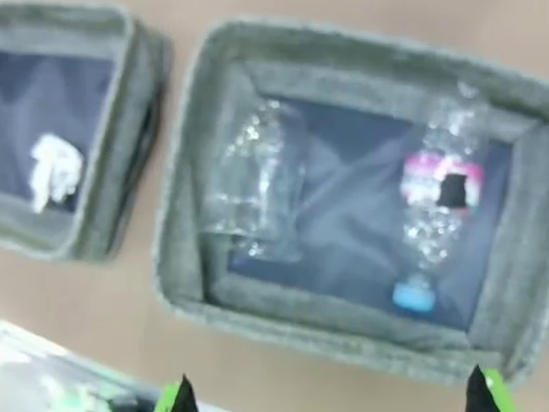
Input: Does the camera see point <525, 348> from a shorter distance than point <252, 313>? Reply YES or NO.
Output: YES
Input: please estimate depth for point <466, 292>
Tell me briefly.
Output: Looking through the camera, point <466, 292> is about 369 mm away.
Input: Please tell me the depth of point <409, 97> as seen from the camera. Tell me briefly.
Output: The photo places point <409, 97> at a depth of 384 mm.
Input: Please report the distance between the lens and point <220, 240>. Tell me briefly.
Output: From the lens, point <220, 240> is about 409 mm away.
